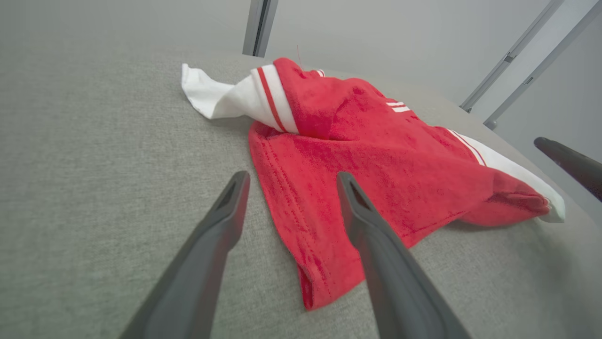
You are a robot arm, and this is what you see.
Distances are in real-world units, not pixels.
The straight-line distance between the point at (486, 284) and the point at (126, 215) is 0.25 meters.
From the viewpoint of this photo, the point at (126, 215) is 0.12 meters away.
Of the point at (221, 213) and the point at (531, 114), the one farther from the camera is the point at (531, 114).
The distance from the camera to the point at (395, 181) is 0.17 meters.
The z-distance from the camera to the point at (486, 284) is 0.17 meters.
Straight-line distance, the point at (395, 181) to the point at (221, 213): 0.13 meters.
